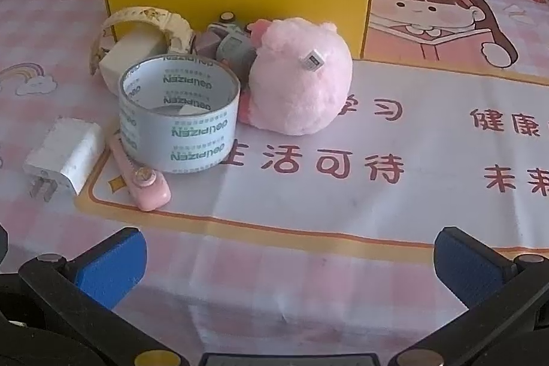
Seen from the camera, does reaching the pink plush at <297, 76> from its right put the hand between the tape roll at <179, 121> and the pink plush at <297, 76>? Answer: No.
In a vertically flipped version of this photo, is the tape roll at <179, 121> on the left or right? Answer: Left.
